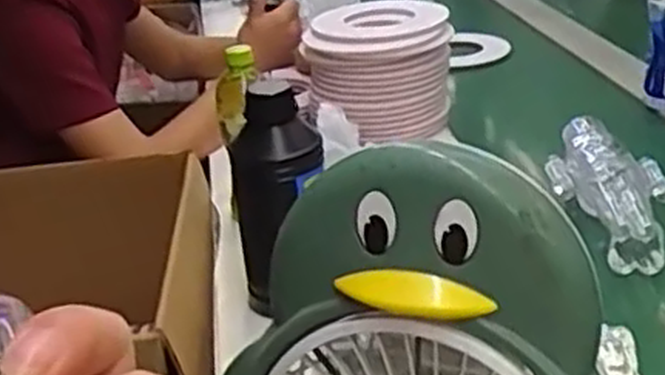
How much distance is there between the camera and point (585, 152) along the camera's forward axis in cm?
102.4

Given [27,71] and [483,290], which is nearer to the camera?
[483,290]

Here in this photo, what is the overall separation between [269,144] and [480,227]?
0.38 metres

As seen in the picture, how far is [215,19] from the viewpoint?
6.994ft

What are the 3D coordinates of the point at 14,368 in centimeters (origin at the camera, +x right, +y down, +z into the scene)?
(-5.7, 3.2, 16.3)

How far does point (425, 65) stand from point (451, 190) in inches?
31.05

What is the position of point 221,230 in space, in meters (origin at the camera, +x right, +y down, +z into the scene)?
(-0.133, 0.051, 1.072)

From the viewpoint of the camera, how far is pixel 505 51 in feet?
5.14

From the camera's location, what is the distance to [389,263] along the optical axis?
1.476ft

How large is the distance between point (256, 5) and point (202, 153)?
26.0 cm

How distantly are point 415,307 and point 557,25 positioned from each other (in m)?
1.57

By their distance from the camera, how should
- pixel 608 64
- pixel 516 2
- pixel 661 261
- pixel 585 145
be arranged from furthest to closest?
pixel 516 2 > pixel 608 64 > pixel 585 145 > pixel 661 261

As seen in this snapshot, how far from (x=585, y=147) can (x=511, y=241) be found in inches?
25.33

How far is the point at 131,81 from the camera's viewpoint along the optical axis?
165.0 cm

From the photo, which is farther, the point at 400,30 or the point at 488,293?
the point at 400,30

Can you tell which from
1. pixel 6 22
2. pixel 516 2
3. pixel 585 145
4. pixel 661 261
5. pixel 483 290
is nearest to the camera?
pixel 483 290

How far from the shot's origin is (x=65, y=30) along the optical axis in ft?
3.72

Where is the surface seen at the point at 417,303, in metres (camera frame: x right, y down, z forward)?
(0.041, 0.056, 0.440)

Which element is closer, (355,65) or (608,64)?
(355,65)

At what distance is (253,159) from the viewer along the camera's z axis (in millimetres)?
788

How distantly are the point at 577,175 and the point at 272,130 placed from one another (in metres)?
0.40

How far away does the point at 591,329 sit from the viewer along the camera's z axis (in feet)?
1.43

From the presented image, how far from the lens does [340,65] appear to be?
119.4cm
